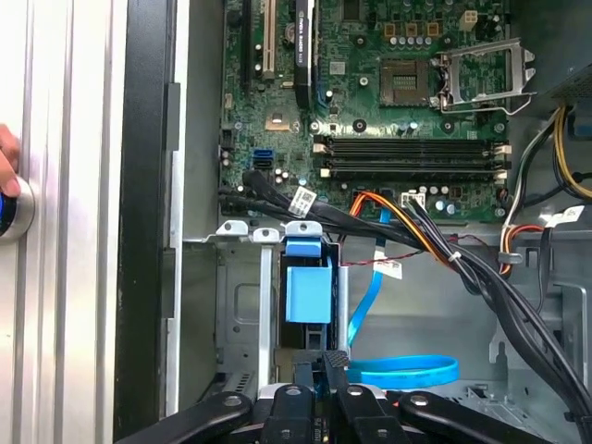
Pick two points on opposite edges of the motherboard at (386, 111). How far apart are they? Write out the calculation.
Actual size ~ 24.0 cm
Opposite edges: (222, 111), (503, 111)
Size in pixels = 503 - 222 = 281 px
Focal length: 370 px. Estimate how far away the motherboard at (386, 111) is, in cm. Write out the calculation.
Depth = focal length * actual size / size in pixels = 370 * 24.0 / 281 = 31.6 cm
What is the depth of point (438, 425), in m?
0.100
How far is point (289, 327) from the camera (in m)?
0.177
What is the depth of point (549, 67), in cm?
26.6
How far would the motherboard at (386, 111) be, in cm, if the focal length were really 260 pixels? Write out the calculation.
Depth = focal length * actual size / size in pixels = 260 * 24.0 / 281 = 22.2 cm
